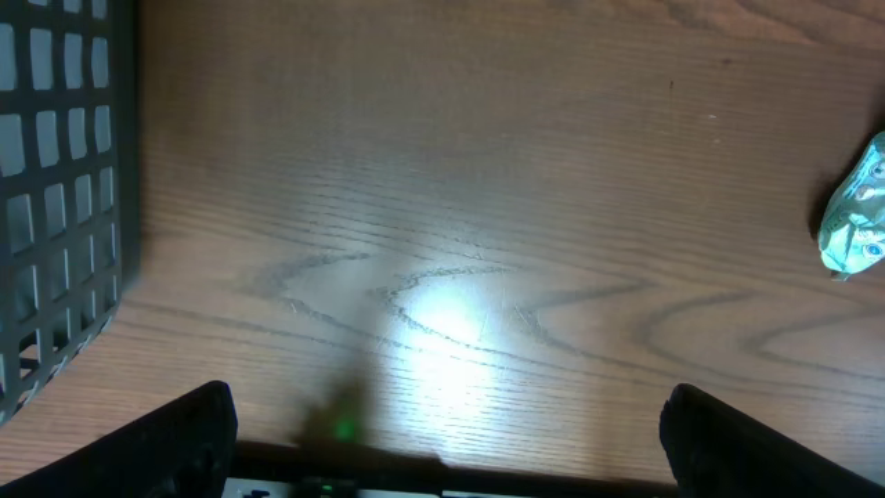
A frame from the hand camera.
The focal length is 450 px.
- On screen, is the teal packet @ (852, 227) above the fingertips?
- Yes.
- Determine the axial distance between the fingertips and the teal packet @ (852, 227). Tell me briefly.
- Estimated 0.206 m.
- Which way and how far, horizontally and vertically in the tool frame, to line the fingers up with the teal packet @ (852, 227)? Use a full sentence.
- The gripper should go 0.275 m to the right and 0.046 m down.
